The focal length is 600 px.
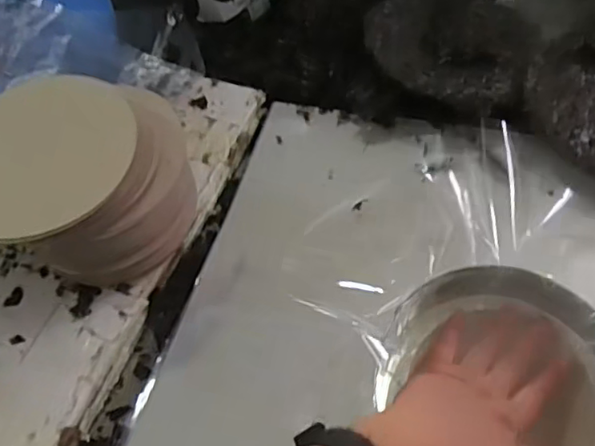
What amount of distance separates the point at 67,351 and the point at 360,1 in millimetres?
447

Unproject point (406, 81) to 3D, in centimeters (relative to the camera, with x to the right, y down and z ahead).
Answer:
(10.3, -13.4, 54.6)

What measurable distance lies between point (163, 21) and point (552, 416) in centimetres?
56.2

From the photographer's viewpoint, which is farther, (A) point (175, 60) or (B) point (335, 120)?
(A) point (175, 60)

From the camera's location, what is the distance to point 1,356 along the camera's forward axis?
0.515 meters

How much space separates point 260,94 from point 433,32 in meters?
0.194

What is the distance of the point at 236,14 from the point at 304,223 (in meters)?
0.279

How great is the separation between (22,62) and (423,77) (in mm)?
355

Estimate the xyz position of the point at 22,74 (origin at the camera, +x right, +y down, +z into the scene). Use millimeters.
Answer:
(-233, -129, 529)

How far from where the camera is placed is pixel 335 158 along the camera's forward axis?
22.54 inches

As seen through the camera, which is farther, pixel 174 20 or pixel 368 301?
pixel 174 20

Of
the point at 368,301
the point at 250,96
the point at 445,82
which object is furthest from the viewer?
the point at 250,96

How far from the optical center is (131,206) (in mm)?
449

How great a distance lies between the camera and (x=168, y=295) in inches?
21.24

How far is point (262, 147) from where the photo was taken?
59.9 cm

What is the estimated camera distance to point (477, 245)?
452 millimetres

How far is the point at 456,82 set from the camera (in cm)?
55.6

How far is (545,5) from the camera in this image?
65.1 cm

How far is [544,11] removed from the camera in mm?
642

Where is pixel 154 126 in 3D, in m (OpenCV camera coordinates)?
(-0.107, -0.074, 0.461)

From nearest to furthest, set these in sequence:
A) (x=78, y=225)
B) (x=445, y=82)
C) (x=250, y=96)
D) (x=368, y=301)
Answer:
(x=78, y=225) → (x=368, y=301) → (x=445, y=82) → (x=250, y=96)

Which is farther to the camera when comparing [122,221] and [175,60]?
[175,60]

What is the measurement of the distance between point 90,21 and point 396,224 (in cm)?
35.6
